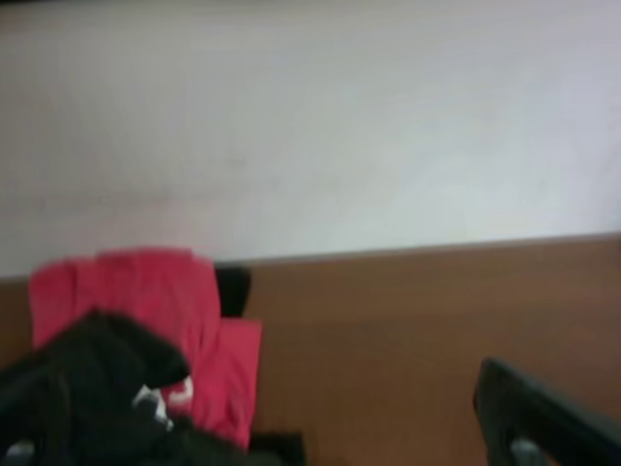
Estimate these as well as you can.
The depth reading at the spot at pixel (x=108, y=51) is 50 cm.
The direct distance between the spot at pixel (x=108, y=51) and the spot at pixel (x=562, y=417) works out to 58 cm.
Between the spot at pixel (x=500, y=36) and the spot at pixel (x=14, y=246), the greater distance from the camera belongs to the spot at pixel (x=14, y=246).
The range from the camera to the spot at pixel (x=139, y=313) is 53 cm.
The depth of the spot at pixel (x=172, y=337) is 49 cm.
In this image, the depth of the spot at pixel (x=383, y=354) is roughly 51 cm.
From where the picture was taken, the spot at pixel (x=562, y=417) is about 7 cm away.
